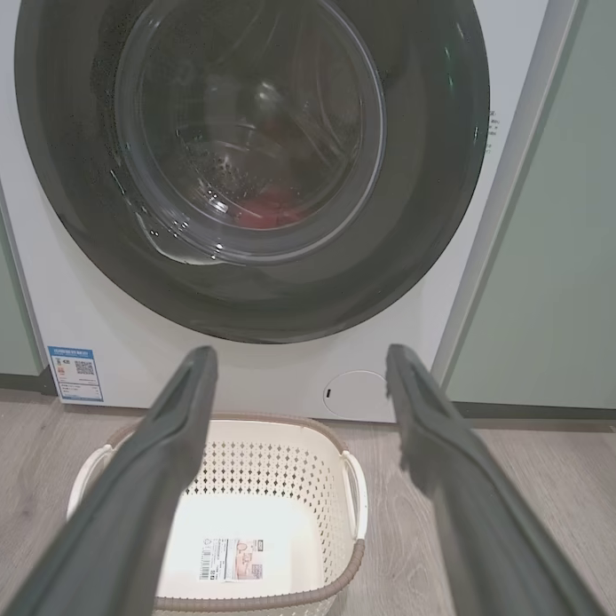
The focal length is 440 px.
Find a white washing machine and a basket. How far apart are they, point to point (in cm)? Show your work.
White washing machine: at (248, 143), depth ≈ 53.8 cm
Basket: at (275, 495), depth ≈ 63.9 cm
Gap across the image ≈ 47.9 cm
Depth gap = 63.9 - 53.8 = 10.1 cm
Straight-line distance = sqrt(gap across the image^2 + depth gap^2) = sqrt(47.9^2 + 10.1^2) = 49.0 cm
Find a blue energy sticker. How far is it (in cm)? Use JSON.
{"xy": [74, 362], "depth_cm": 69.6}
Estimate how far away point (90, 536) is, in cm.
6.0
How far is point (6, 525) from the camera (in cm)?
59.1
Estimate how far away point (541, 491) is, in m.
0.724
